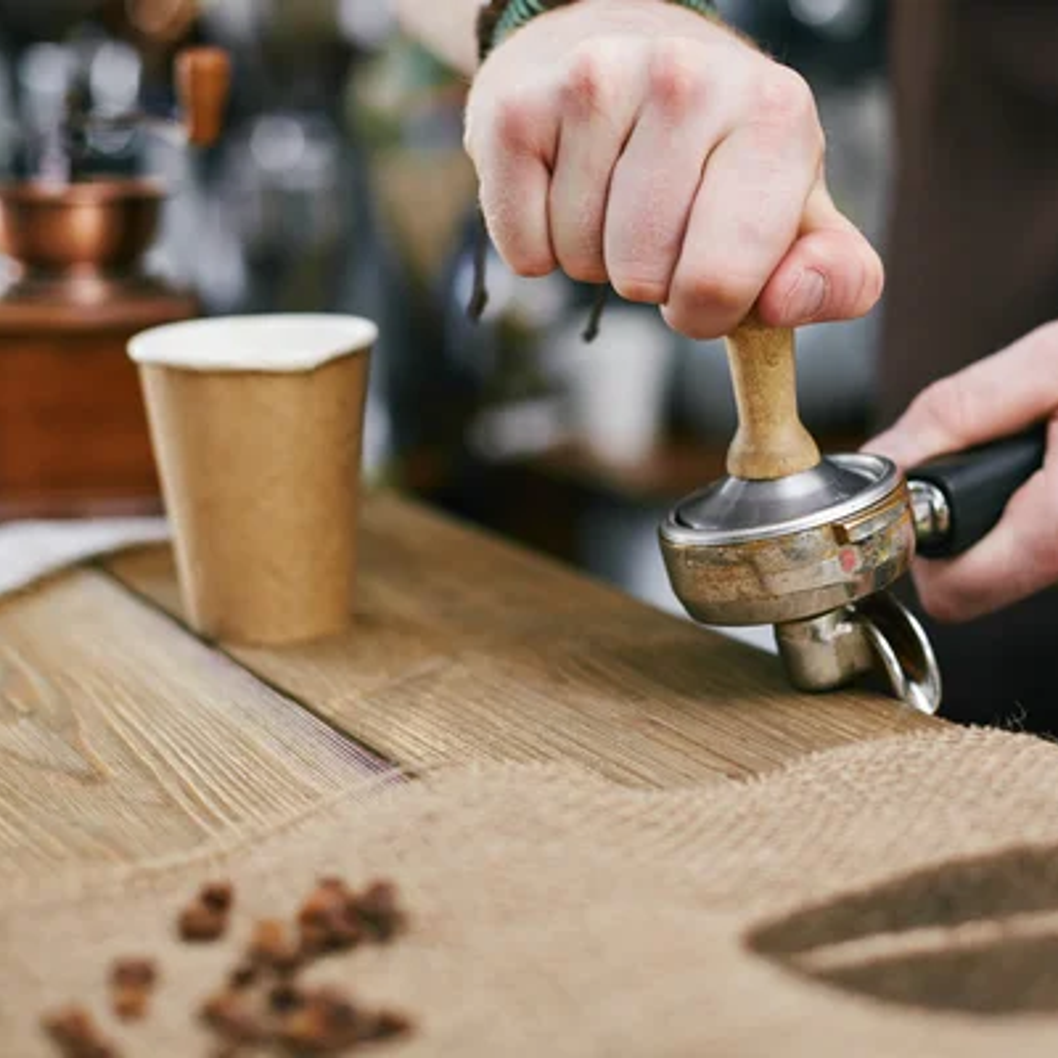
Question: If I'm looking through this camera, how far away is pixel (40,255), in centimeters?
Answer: The estimated depth of pixel (40,255) from the camera is 100.8 cm.

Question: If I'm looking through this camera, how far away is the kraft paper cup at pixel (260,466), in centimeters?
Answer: The estimated depth of the kraft paper cup at pixel (260,466) from the camera is 80.3 cm.

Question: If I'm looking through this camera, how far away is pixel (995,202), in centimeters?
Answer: The estimated depth of pixel (995,202) from the camera is 103.7 cm.

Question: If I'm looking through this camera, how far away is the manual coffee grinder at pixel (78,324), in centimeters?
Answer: The estimated depth of the manual coffee grinder at pixel (78,324) from the camera is 100.7 cm.

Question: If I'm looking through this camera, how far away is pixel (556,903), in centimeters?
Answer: The estimated depth of pixel (556,903) from the camera is 61.4 cm.

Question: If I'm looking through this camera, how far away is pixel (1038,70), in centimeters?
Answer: The estimated depth of pixel (1038,70) from the camera is 101.3 cm.

